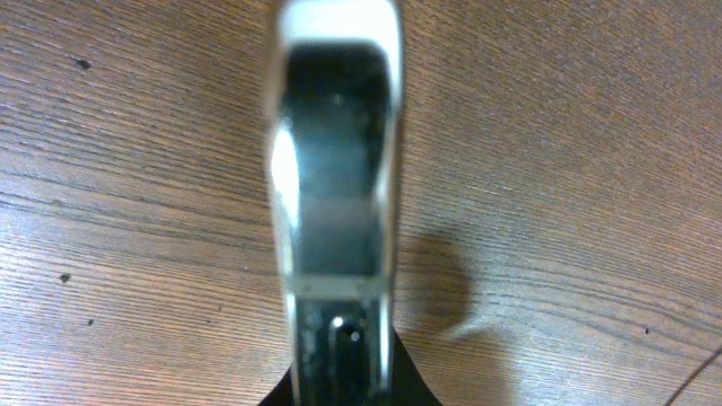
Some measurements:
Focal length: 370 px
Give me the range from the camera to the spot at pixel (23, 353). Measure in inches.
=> About 5.4 in
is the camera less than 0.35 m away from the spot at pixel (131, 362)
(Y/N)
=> Y
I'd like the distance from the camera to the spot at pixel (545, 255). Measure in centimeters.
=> About 17.9 cm
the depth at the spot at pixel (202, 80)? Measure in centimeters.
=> About 12.2 cm
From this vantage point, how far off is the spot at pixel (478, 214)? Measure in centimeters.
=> About 16.2 cm
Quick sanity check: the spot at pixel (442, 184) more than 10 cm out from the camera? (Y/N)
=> Y
